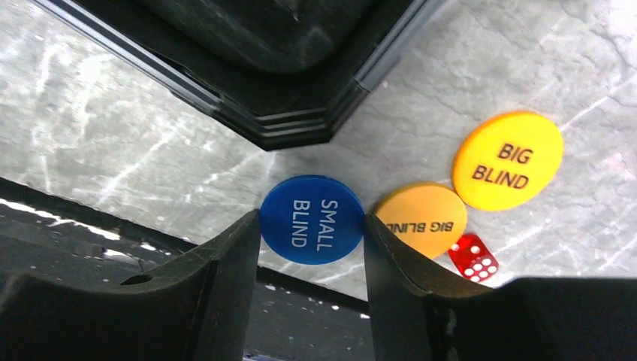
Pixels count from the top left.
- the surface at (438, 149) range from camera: 14.1 cm.
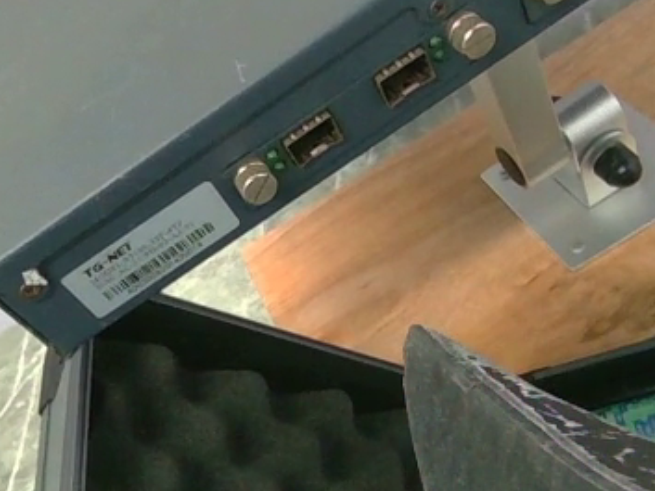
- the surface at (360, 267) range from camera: 55.3 cm.
